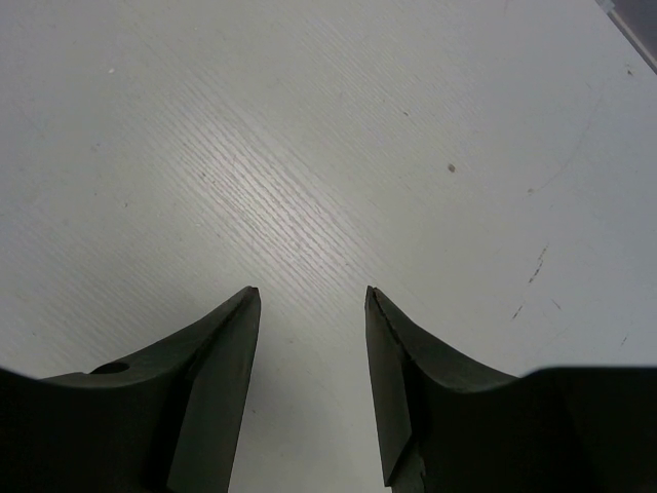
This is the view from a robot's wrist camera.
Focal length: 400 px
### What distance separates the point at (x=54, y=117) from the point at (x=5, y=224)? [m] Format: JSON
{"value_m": 0.074}

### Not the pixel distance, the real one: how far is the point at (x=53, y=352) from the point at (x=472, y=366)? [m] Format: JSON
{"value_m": 0.265}

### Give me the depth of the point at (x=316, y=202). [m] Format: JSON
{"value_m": 0.290}

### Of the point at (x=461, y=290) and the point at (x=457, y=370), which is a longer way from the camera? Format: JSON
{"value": "point at (x=461, y=290)"}

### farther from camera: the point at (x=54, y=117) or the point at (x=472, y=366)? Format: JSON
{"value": "point at (x=54, y=117)"}

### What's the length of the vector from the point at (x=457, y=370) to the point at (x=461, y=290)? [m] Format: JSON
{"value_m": 0.249}

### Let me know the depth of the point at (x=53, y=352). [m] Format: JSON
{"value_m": 0.248}

